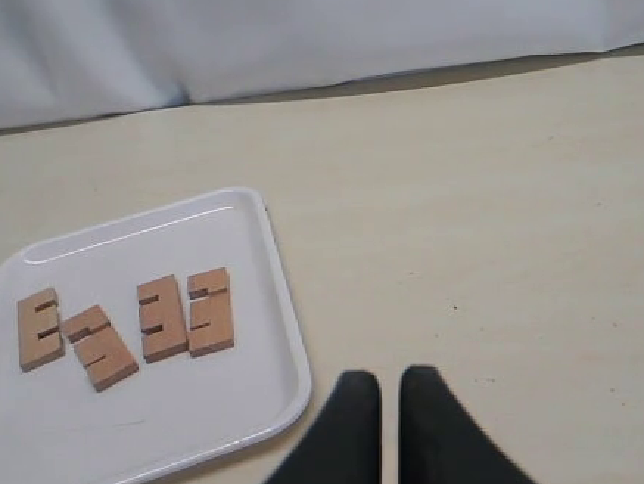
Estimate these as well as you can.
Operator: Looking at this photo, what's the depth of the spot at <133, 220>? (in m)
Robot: 0.569 m
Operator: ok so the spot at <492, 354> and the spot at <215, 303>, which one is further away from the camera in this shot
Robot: The spot at <215, 303>
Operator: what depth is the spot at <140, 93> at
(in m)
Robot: 0.777 m
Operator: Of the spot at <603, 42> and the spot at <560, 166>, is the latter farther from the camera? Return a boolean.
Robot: False
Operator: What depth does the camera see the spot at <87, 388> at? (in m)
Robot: 0.429 m
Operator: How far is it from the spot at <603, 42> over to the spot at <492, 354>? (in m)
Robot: 0.391 m
